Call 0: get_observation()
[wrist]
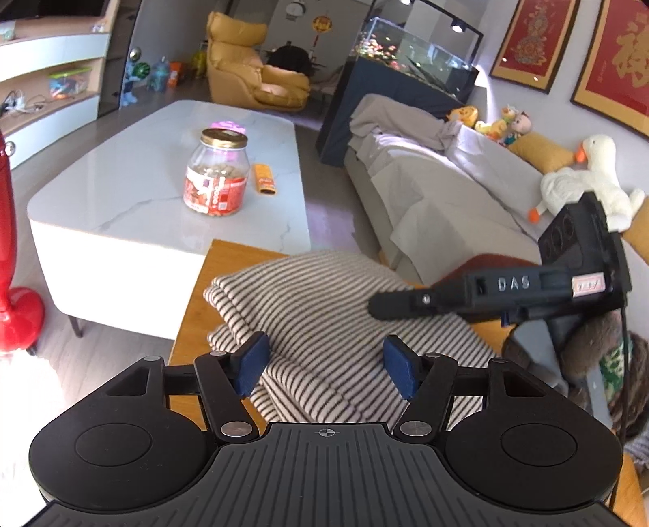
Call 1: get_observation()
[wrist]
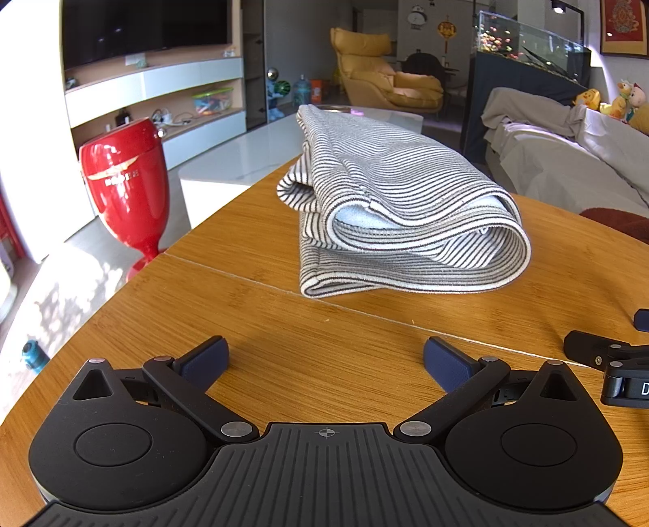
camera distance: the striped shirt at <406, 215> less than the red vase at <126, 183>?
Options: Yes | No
Yes

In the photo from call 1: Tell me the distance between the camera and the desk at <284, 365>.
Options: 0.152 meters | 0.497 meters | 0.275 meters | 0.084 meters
0.152 meters

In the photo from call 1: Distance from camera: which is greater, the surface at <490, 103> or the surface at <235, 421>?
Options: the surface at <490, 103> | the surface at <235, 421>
the surface at <490, 103>

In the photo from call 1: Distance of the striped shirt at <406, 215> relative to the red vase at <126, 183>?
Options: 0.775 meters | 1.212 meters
0.775 meters

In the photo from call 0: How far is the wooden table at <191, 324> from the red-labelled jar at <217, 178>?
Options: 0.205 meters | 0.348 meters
0.348 meters

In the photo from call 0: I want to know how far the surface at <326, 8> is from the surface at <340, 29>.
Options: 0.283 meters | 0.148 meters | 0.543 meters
0.543 meters

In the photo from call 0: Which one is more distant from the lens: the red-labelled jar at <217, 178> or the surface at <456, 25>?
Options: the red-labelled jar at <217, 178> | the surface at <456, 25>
the surface at <456, 25>

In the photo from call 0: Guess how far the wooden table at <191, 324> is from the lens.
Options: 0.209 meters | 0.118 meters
0.209 meters

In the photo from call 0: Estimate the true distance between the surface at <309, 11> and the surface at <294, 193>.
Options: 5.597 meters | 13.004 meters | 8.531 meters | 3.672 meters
5.597 meters

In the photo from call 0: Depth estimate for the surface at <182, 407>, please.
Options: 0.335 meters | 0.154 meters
0.154 meters

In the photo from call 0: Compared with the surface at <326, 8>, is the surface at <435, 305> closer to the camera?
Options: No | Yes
Yes

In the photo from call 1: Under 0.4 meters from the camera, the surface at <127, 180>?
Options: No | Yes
No

